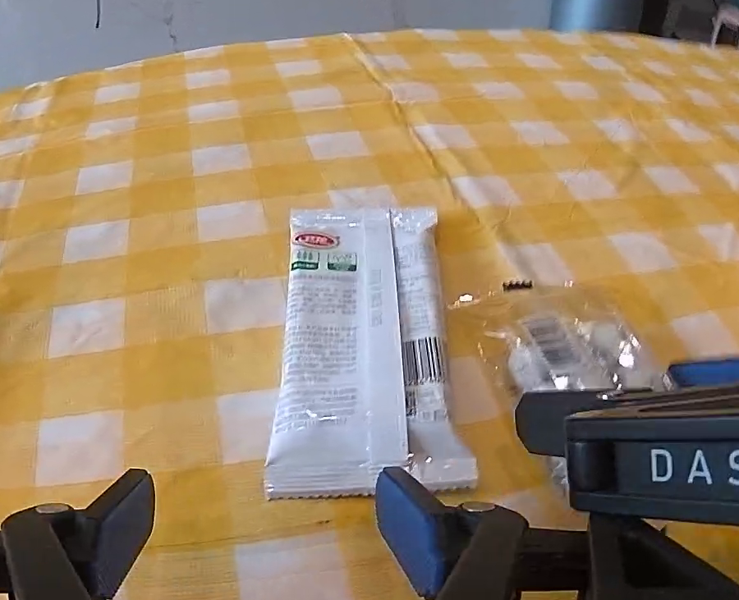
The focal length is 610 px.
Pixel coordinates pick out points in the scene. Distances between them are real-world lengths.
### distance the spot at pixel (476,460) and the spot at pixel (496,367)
54 millimetres

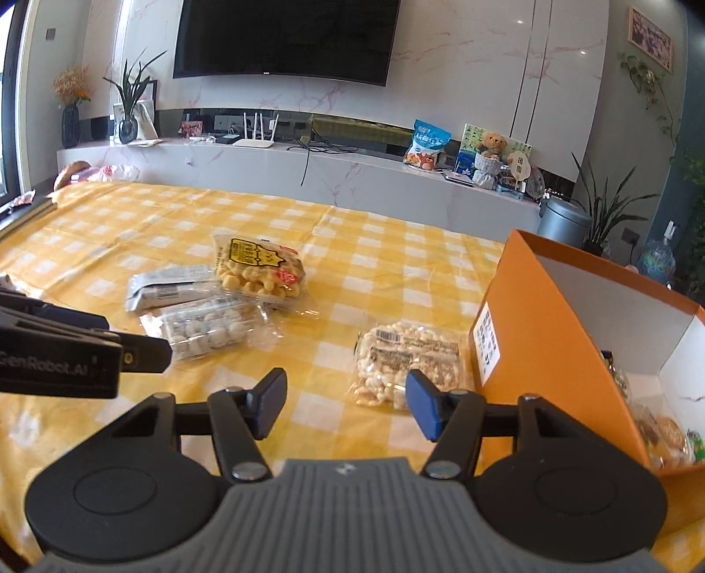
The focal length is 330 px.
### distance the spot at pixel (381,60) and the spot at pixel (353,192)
679 millimetres

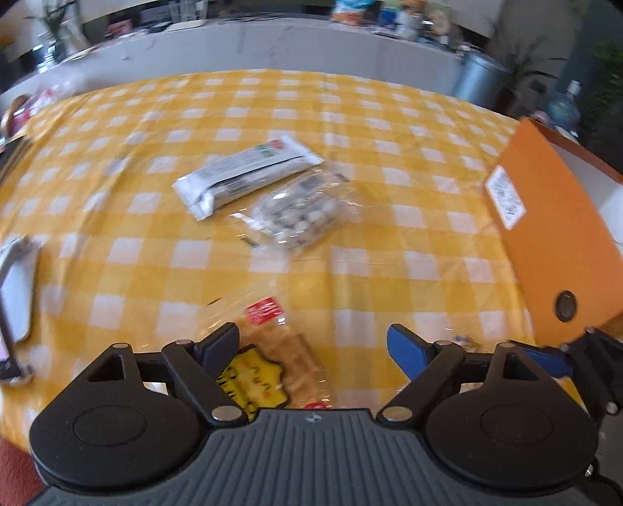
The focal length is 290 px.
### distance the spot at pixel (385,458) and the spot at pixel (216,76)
526 millimetres

